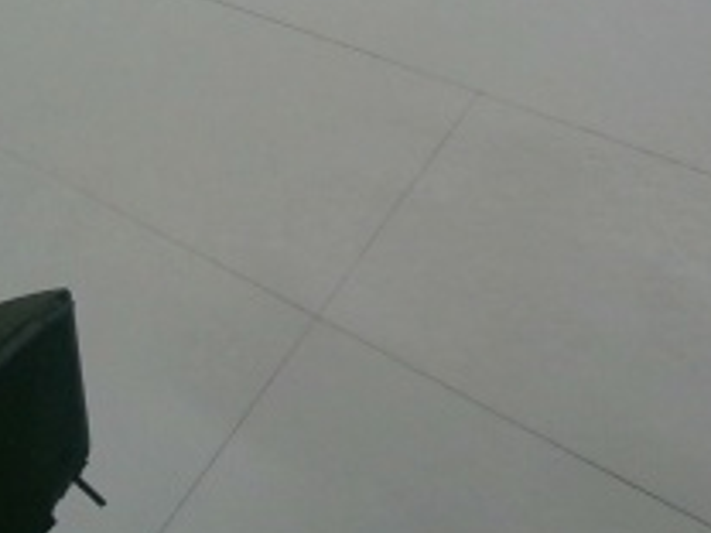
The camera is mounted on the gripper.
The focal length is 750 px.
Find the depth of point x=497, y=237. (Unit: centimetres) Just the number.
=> 21.3
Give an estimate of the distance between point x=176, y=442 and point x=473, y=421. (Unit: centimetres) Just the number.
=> 7.8
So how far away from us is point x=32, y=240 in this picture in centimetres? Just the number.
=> 24.1
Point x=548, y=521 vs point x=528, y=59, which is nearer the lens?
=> point x=548, y=521
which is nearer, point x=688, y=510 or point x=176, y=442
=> point x=688, y=510
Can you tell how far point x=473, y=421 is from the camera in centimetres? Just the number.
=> 18.7
